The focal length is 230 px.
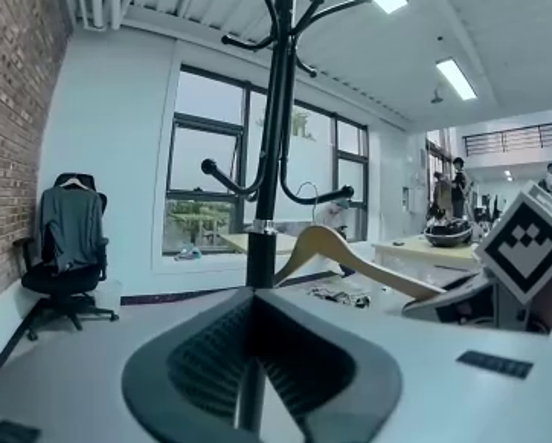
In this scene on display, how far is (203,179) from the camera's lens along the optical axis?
96.18 inches

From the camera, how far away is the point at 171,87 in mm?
1843

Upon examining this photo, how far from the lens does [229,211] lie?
8.912 feet

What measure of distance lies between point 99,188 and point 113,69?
1.099m

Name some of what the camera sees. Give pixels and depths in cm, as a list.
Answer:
- rack [281, 98]: 37.6 cm

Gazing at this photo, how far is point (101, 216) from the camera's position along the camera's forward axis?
1497mm

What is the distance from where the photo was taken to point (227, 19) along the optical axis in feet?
5.761

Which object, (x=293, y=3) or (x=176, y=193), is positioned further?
(x=176, y=193)

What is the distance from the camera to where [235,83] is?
246.0cm

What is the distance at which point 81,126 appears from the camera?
141.7 centimetres

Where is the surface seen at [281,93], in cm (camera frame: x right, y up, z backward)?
(1.3, 23.0, -37.6)

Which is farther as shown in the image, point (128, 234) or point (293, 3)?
point (128, 234)

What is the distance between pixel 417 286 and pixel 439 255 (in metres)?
1.397

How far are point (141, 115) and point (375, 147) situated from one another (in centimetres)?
374.4

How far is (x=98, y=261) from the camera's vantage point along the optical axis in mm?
1497

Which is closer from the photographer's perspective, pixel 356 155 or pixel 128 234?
pixel 128 234

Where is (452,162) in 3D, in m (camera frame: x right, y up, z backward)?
(3.873, 1.138, -4.315)

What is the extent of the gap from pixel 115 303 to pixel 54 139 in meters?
1.455
